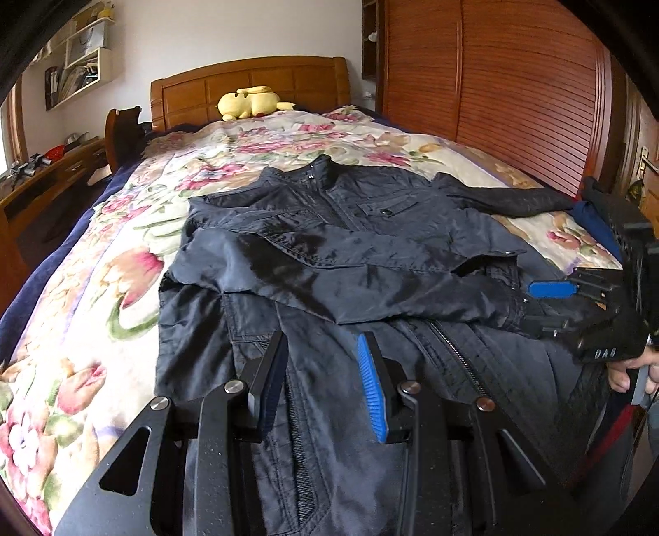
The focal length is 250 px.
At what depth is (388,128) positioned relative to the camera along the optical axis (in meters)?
1.049

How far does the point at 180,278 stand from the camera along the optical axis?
0.260 metres

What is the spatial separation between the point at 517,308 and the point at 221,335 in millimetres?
300

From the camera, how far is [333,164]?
0.514m

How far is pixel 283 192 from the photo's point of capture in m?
0.452

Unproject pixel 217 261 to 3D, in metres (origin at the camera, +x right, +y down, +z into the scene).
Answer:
(-0.123, -0.018, 0.277)

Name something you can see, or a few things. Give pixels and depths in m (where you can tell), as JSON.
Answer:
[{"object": "wooden headboard", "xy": [247, 83], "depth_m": 1.286}, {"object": "dark navy jacket", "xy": [330, 264], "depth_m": 0.301}, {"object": "yellow plush toy", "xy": [251, 103], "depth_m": 1.198}, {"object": "slatted wooden wardrobe", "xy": [515, 103]}, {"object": "floral blanket", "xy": [103, 268]}]

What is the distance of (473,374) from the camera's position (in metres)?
0.162

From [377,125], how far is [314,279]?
122.1cm

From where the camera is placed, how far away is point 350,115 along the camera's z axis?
4.477 ft

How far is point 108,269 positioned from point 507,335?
0.550 m

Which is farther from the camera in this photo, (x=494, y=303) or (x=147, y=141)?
(x=147, y=141)

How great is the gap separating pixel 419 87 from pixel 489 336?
1.393 m

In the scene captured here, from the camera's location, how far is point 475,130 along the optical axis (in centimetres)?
81.2

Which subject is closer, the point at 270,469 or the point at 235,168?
the point at 270,469

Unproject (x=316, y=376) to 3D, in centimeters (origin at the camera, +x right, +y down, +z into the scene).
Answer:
(-0.6, 7.6, 18.4)

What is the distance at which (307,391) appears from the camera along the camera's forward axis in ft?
0.570

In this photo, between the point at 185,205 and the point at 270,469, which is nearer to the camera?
the point at 270,469
